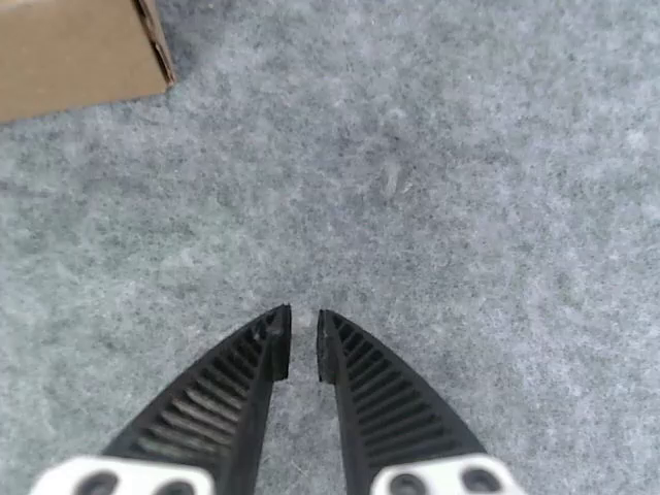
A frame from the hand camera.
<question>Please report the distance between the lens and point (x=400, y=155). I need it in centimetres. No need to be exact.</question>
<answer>about 19 centimetres</answer>
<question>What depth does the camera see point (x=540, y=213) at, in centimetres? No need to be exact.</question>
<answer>about 20 centimetres</answer>
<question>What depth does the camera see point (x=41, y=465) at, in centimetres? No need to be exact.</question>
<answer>about 17 centimetres</answer>
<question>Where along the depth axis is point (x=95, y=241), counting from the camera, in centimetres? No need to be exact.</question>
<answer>about 18 centimetres</answer>
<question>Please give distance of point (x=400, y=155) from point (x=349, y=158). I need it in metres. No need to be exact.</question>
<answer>about 0.02 metres</answer>
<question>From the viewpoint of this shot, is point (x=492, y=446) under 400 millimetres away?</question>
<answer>yes</answer>
